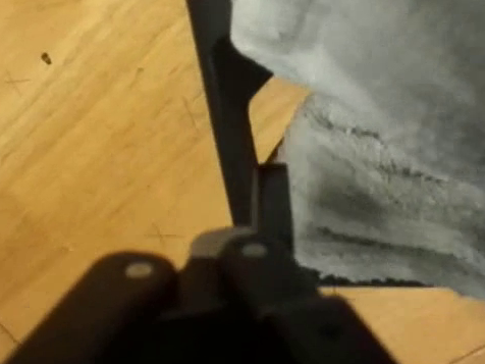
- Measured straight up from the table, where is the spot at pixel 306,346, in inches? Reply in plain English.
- The spot at pixel 306,346 is 8.6 inches above the table.
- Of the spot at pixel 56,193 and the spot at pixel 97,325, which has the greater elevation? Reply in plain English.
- Of the spot at pixel 56,193 and the spot at pixel 97,325, the spot at pixel 97,325 is higher.
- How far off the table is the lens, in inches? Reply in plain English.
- The camera is 11.5 inches above the table.
